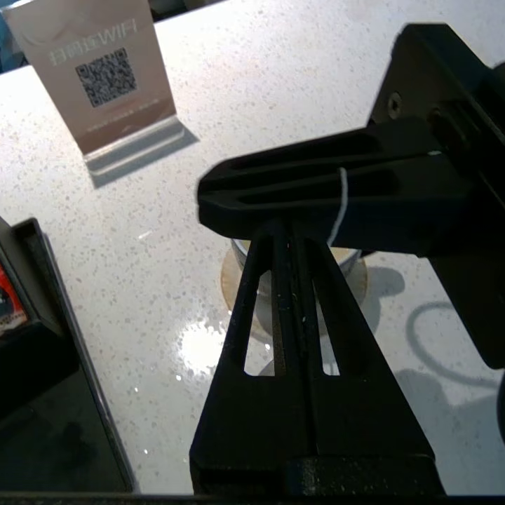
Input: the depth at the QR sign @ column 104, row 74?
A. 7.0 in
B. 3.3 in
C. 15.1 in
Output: C.
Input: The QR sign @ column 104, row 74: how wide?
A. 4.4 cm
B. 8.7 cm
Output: A.
